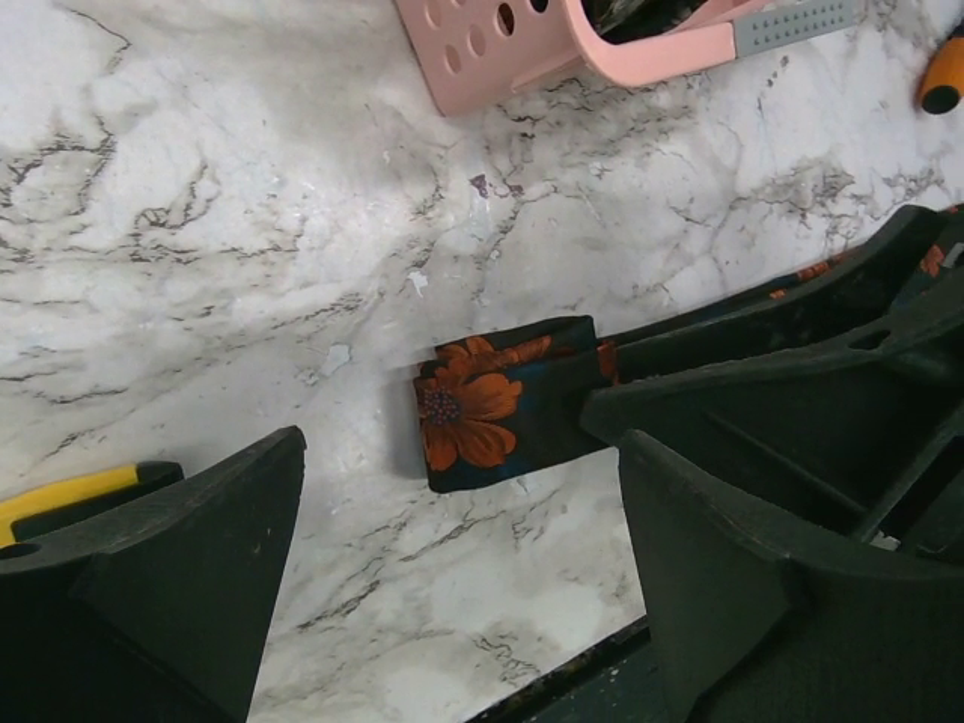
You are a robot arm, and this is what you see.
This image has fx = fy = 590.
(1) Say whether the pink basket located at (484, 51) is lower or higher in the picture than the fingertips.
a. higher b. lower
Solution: a
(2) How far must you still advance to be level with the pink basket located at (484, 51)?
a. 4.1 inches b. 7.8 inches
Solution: a
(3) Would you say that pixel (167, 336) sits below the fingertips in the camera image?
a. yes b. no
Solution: b
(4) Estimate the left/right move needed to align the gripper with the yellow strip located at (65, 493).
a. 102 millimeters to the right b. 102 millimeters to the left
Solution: b
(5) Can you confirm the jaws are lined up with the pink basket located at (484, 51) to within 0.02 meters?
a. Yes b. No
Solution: b
